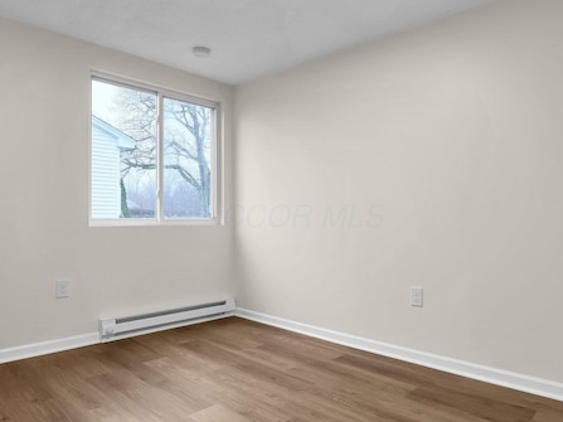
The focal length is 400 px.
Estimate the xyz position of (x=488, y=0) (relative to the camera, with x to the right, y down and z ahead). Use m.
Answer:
(1.29, -1.31, 2.44)

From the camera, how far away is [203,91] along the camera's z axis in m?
4.03

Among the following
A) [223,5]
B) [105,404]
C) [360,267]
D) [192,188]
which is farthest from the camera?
[192,188]

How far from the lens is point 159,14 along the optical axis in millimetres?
2763

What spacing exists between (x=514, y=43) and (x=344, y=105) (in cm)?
127

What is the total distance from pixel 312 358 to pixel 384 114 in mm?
1871

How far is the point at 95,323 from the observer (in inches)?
128

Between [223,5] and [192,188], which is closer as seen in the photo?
[223,5]

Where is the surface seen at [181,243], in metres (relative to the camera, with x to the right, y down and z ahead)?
(-0.93, 0.31, 3.83)

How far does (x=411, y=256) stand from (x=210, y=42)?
2.23m

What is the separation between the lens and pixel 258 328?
3.67 metres

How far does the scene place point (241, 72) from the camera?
12.6ft

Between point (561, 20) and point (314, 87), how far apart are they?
183cm

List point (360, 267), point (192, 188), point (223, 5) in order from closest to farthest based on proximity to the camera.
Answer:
point (223, 5) → point (360, 267) → point (192, 188)

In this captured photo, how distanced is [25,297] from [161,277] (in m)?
1.04

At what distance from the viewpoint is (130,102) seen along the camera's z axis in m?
3.62

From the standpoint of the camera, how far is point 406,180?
2.85 metres

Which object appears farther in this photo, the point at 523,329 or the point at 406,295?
the point at 406,295

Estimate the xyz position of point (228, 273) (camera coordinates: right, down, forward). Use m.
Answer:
(-0.54, 0.66, 4.18)

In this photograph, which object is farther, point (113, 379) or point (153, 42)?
point (153, 42)

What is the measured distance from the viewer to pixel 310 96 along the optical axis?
351 cm

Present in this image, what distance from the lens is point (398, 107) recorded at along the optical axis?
290cm

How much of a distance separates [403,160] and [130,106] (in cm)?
241
